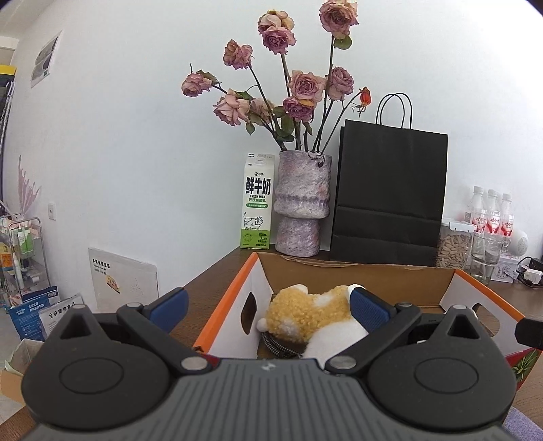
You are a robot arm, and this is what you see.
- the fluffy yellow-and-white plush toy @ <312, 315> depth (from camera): 219mm.
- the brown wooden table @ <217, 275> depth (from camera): 451mm.
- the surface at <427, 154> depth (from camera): 473mm.
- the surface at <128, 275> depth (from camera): 885mm.
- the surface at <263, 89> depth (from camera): 639mm.
